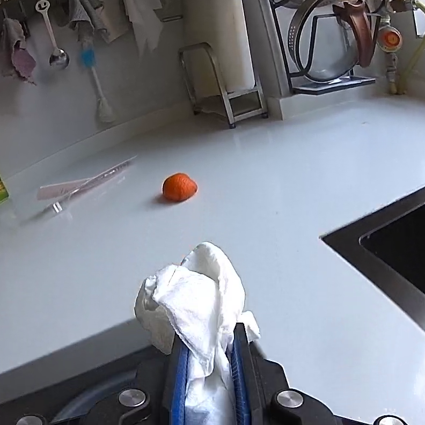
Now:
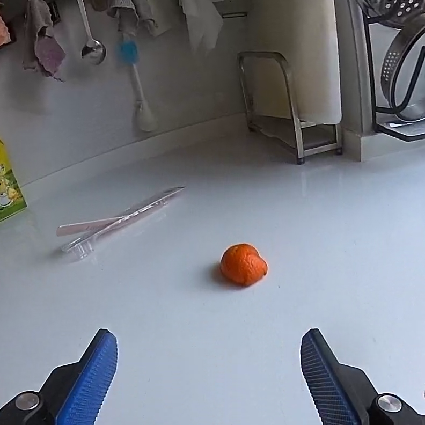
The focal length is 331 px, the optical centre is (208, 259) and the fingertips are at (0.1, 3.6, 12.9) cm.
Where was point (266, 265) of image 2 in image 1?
[196, 184]
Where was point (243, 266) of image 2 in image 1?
[177, 186]
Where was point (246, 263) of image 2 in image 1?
[179, 183]
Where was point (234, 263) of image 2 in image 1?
[170, 185]
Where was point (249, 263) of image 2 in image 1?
[182, 183]
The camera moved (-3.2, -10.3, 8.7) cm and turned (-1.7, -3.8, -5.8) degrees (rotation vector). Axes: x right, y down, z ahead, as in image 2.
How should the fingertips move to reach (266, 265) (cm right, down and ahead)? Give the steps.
Match in image 1: (196, 184)
Lens distortion: small
Without the rotation = (196, 184) rotated by (1.7, 3.8, 5.8) degrees = (226, 174)
Parallax in y = 174 - 265 = -91 px
Pixels from centre = 174 - 259 = -85 px
Depth = (focal length × move down - pixels from centre × move ahead) / parallax = (331 × (-10.3) - (-85) × 8.7) / (-91) = (-3409.3 - (-739.5)) / (-91) = -2669.8 / (-91) = 29.3 cm
Right of the camera = (x - centre x) × depth / focal length = (266 - 208) × 29.3 / 331 = 5.1 cm
Down from the camera = (y - centre y) × depth / focal length = (265 - 259) × 29.3 / 331 = 0.5 cm
Offset = (right, down, depth) - fingertips = (5.1, 0.5, 29.3) - (0.1, 3.6, 12.9) = (5.0, -3.1, 16.4) cm
If I closed now, would that point be between the fingertips? no
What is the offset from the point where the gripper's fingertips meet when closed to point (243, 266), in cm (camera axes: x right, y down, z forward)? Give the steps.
Match in image 1: (177, 186)
Lens distortion: small
Without the rotation = (177, 186) rotated by (1.7, 3.8, 5.8) degrees = (207, 174)
Parallax in y = 174 - 266 = -92 px
Pixels from centre = 174 - 259 = -85 px
Depth = (focal length × move down - pixels from centre × move ahead) / parallax = (331 × (-10.3) - (-85) × 8.7) / (-92) = (-3409.3 - (-739.5)) / (-92) = -2669.8 / (-92) = 29.0 cm
Right of the camera = (x - centre x) × depth / focal length = (243 - 208) × 29.0 / 331 = 3.1 cm
Down from the camera = (y - centre y) × depth / focal length = (266 - 259) × 29.0 / 331 = 0.6 cm
Offset = (right, down, depth) - fingertips = (3.1, 0.6, 29.0) - (0.1, 3.6, 12.9) = (3.0, -3.0, 16.1) cm
If I closed now, would that point be between the fingertips? no
